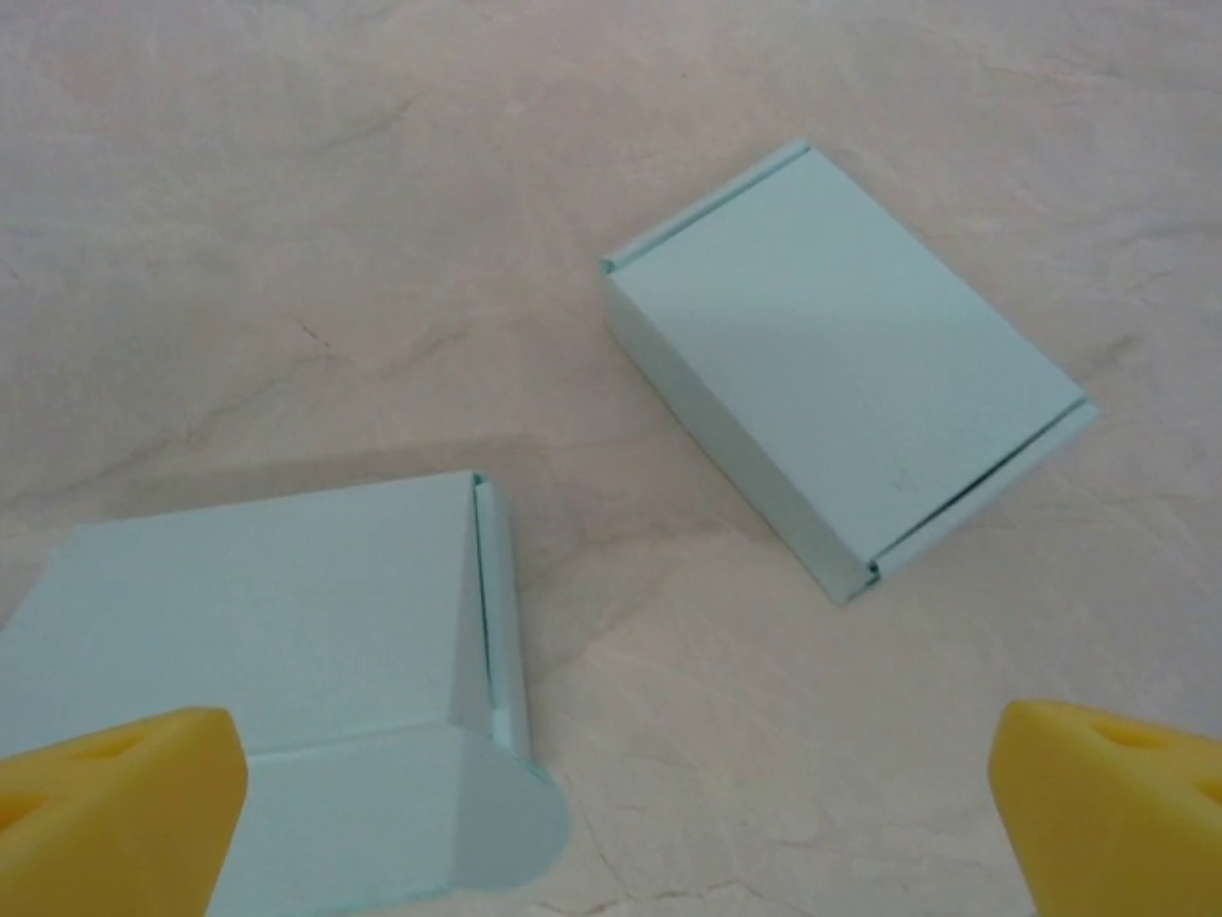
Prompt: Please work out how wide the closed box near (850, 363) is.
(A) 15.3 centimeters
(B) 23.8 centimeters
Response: (A) 15.3 centimeters

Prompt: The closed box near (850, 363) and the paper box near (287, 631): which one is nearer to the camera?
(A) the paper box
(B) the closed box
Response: (A) the paper box

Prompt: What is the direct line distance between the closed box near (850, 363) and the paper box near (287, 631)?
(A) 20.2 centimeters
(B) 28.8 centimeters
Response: (A) 20.2 centimeters

